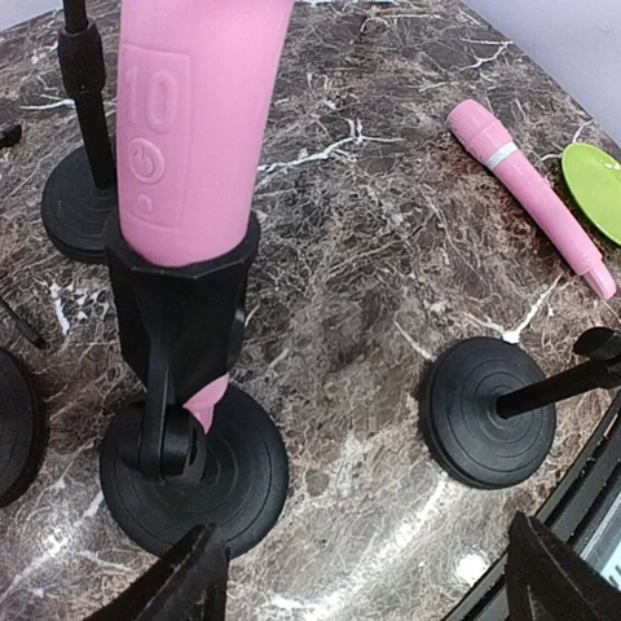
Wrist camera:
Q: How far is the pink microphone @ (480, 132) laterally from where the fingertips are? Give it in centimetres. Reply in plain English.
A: The lateral offset of the pink microphone @ (480, 132) from the gripper fingertips is 11.3cm to the right.
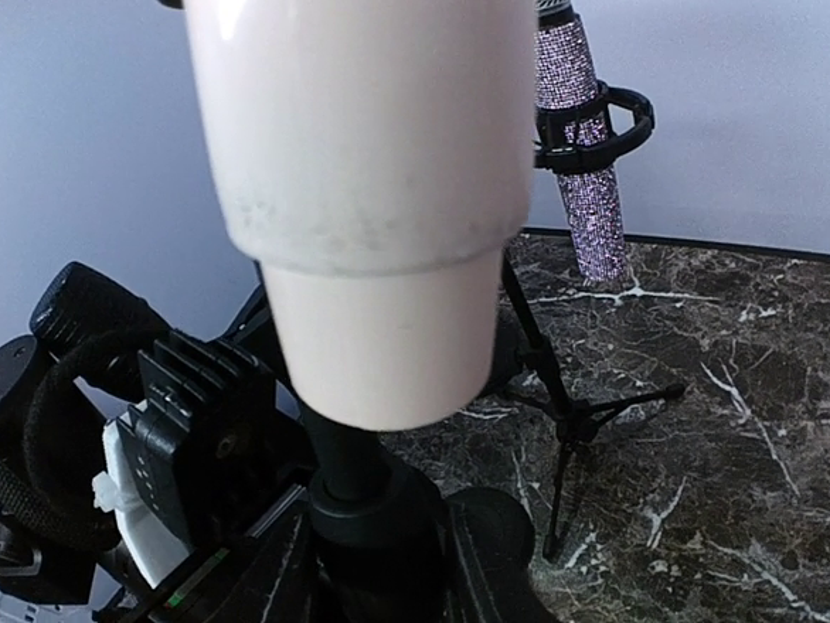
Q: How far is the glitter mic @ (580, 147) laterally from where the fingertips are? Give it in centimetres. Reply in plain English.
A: The lateral offset of the glitter mic @ (580, 147) from the gripper fingertips is 11.1cm to the right.
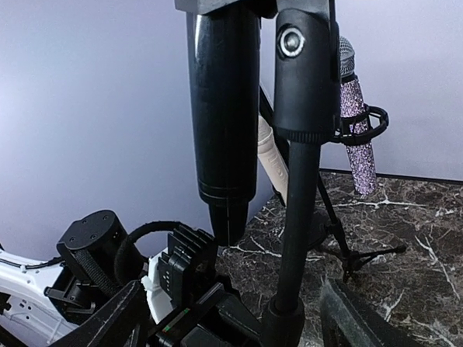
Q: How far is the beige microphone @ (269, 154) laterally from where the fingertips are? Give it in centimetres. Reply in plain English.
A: The lateral offset of the beige microphone @ (269, 154) from the gripper fingertips is 5.7cm to the right.
